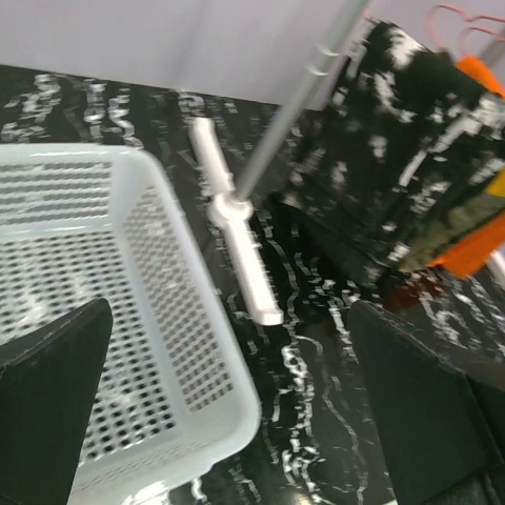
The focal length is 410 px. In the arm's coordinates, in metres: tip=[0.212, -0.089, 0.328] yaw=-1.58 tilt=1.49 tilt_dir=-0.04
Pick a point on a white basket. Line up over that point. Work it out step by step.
White basket: at (25, 157)
Spot straight below the gripper: (115, 455)
Error right in the image ≈ -0.149 m
Error up in the image ≈ 0.253 m
Image right, in the arm's axes = (cos(yaw), sin(yaw)) = (cos(-1.58), sin(-1.58)) = (-0.009, -1.000)
Image up, in the arm's axes = (-sin(yaw), cos(yaw)) = (1.000, -0.009)
Move = error right × image right + error up × image up = -0.149 × (-0.009, -1.000) + 0.253 × (1.000, -0.009) = (0.254, 0.147) m
Target = tip + move = (0.212, -0.089) + (0.254, 0.147) = (0.466, 0.058) m
Length of the move = √(0.254² + 0.147²) = 0.293 m
Lined up before the move (within 0.02 m)? 0.293 ≥ 0.02, so no
